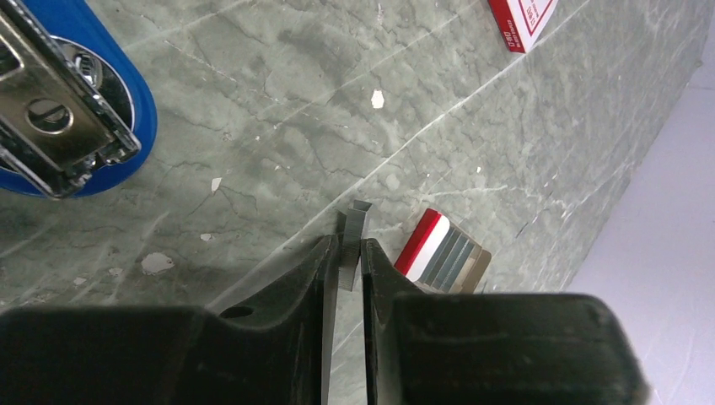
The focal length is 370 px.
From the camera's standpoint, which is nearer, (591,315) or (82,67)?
(591,315)

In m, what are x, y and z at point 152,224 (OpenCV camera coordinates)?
(-0.060, 0.007, 0.103)

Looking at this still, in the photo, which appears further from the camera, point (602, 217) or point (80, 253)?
point (602, 217)

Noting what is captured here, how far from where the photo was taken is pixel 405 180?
0.17 metres

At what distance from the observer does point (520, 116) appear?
227 mm

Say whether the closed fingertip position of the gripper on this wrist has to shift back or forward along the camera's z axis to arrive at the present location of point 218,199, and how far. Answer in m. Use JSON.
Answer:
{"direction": "back", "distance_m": 0.036}

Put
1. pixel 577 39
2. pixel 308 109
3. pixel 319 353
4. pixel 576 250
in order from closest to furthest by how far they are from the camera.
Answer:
pixel 319 353
pixel 308 109
pixel 577 39
pixel 576 250

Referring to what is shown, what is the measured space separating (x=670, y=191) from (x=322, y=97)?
2.090 ft

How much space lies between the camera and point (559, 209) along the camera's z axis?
0.35 m

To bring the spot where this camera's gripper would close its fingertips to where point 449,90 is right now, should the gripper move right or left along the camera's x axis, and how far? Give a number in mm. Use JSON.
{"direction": "right", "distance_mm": 46}

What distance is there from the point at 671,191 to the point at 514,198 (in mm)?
451

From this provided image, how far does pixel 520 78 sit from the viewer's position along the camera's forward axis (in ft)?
0.69

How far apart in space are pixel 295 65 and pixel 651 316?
23.16 inches

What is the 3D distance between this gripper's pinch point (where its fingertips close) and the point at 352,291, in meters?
0.04

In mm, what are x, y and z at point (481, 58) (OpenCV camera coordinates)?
(58, -70, 179)

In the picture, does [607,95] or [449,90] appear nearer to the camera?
[449,90]

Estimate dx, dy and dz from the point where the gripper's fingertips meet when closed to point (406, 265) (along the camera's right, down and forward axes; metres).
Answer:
(0.027, 0.014, 0.036)

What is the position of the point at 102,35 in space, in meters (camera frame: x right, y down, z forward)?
(-0.055, -0.035, 0.076)

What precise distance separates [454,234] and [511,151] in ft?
0.23

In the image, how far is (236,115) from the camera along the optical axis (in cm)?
10.8

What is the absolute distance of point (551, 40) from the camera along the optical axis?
219mm

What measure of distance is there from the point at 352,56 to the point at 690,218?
617 millimetres

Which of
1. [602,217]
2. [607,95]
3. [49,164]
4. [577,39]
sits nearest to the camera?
[49,164]

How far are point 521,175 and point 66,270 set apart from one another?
25.6cm

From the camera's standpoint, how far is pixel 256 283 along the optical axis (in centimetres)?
13.6

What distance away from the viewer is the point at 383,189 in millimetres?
164

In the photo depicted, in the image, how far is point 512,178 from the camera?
25.2 cm
